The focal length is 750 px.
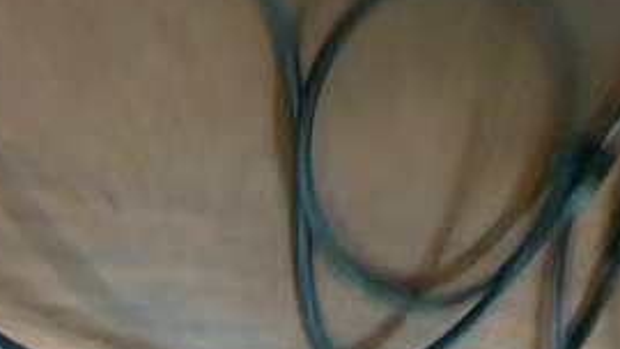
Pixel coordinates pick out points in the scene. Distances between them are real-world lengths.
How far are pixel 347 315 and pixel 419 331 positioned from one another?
0.034m

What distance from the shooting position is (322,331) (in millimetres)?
258

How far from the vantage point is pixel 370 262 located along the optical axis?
0.266 meters

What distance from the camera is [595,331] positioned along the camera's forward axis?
0.328 meters

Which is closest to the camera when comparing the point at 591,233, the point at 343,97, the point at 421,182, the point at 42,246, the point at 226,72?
the point at 42,246

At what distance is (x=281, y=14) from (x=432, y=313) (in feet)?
0.409

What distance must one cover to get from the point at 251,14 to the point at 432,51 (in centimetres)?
7.0

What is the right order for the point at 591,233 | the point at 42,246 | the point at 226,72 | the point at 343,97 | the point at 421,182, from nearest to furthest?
the point at 42,246 < the point at 226,72 < the point at 343,97 < the point at 421,182 < the point at 591,233

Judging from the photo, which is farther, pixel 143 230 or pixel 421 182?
pixel 421 182

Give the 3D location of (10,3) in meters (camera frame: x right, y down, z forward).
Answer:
(-0.080, -0.045, 0.201)

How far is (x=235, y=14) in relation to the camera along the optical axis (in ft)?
0.759

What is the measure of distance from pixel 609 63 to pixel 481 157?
0.075 m

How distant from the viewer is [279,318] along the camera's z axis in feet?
0.820

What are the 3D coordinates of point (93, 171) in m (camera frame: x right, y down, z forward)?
(-0.063, -0.001, 0.215)

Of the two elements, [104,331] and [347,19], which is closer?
[104,331]

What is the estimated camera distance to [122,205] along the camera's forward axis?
22.1 centimetres

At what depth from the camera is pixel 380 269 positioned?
0.879 ft

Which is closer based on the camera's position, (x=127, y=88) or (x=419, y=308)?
(x=127, y=88)

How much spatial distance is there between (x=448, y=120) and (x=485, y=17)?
4.0cm

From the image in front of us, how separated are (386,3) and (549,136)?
9.2cm

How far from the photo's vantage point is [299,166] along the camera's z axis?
24.5 centimetres

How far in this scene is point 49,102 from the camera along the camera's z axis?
0.682 feet

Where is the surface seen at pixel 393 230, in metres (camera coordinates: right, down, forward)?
(0.030, 0.021, 0.269)
